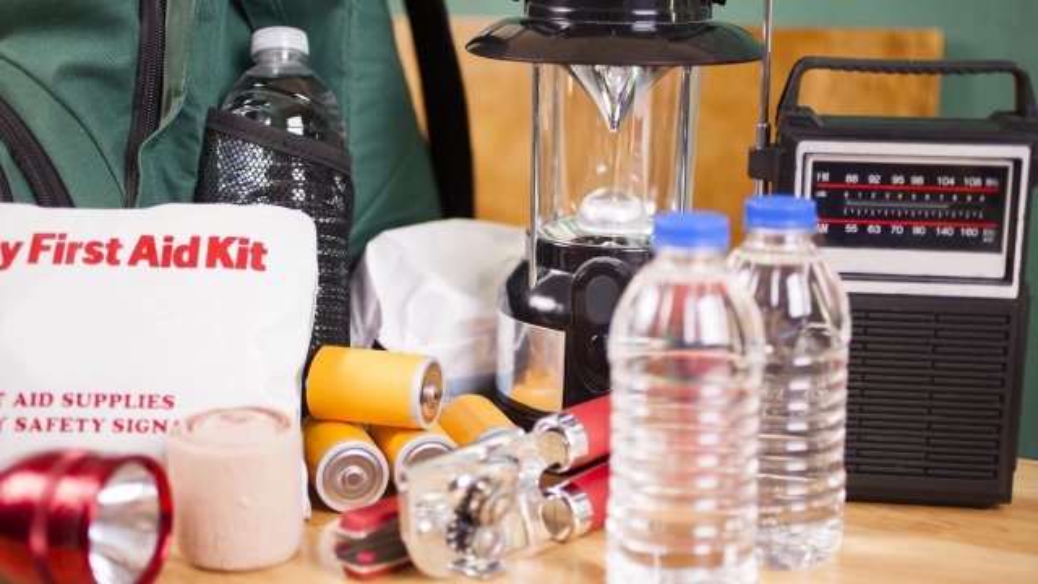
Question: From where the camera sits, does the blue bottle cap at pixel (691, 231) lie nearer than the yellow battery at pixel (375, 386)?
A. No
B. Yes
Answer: B

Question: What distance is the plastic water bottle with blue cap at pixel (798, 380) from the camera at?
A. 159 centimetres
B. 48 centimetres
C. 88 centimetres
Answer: C

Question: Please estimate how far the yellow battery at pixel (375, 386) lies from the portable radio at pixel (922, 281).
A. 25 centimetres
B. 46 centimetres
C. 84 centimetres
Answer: A

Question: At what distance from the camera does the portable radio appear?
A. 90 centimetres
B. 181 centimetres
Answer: A

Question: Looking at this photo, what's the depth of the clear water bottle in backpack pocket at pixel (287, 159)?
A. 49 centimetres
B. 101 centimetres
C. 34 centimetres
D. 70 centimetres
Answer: B

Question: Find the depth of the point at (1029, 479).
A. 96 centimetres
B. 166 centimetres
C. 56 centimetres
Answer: A

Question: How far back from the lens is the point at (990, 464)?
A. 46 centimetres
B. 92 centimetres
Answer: B

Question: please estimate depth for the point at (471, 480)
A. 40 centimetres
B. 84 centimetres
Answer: B

